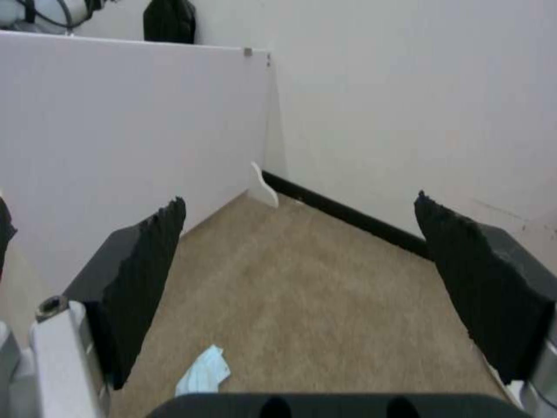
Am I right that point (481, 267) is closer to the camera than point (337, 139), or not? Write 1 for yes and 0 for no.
1

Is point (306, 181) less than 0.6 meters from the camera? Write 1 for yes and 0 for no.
0

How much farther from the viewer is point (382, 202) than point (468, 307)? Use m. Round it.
0.92 meters

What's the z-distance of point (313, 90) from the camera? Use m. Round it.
1.03 meters

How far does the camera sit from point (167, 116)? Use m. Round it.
0.68 meters

